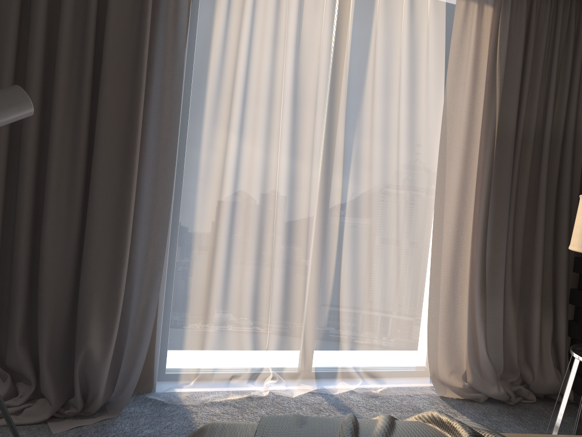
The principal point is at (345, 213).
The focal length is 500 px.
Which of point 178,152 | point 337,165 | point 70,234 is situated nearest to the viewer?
point 70,234

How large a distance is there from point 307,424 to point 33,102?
1.90m

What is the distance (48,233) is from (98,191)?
275mm

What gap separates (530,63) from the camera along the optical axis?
3.02 m

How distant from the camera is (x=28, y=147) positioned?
2.19m

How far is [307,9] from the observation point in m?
2.60

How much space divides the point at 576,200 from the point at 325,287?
1696mm

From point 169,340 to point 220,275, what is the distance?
0.41 metres

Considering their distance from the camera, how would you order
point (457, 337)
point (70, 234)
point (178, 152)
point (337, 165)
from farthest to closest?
point (457, 337)
point (337, 165)
point (178, 152)
point (70, 234)

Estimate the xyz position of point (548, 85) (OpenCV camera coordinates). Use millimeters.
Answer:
(1268, -800, 3133)

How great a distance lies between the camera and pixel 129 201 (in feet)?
7.52

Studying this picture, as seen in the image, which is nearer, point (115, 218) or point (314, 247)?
point (115, 218)

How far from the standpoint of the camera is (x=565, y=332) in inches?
120

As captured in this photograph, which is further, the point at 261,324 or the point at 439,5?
the point at 439,5

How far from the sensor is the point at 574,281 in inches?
127

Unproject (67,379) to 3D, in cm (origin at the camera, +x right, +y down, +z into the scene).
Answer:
(-128, 76, 230)

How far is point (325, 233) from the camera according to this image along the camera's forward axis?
276cm

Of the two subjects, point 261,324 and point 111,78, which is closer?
point 111,78

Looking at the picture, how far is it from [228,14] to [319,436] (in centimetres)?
210

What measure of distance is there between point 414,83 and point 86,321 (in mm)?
2064

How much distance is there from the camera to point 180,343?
2561mm

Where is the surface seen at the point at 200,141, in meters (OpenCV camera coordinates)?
(-0.73, -0.36, 2.53)

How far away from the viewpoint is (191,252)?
254 cm
